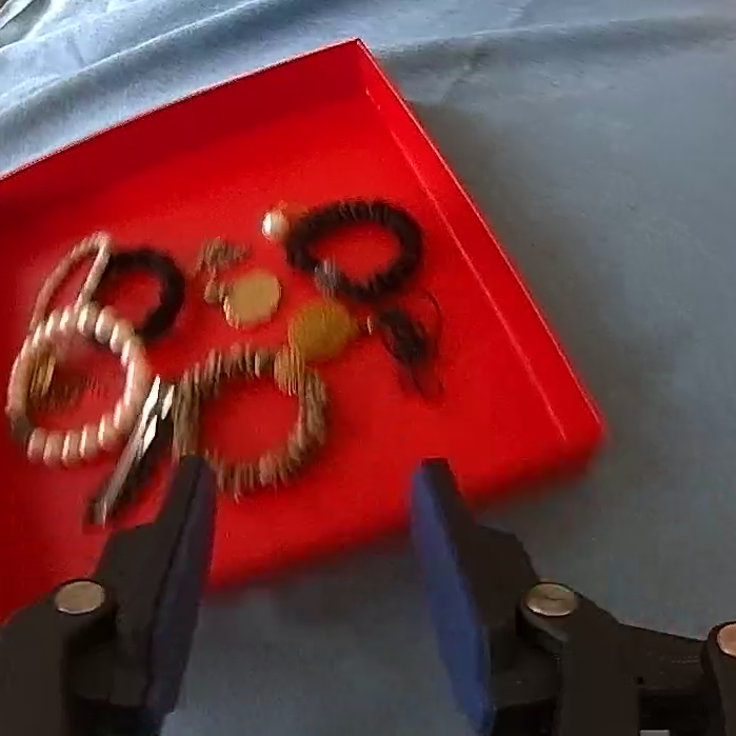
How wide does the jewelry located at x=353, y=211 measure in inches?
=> about 2.2 in
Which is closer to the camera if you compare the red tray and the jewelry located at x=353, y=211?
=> the jewelry
